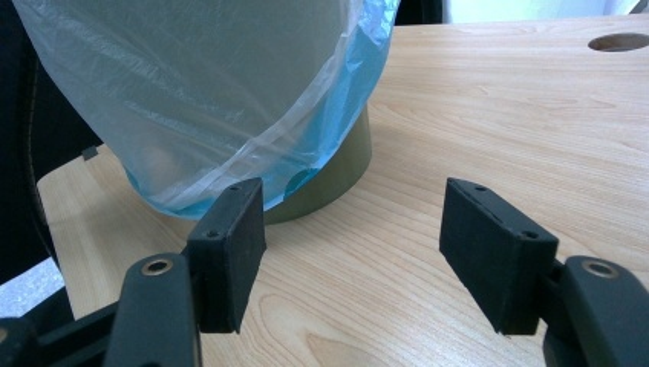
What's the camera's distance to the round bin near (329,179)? 10 in
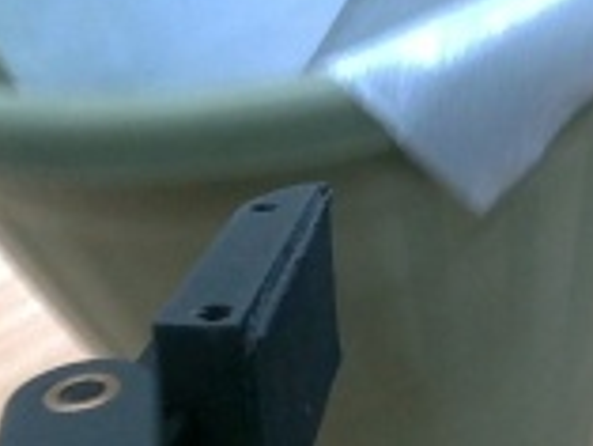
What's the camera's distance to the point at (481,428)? 8 in
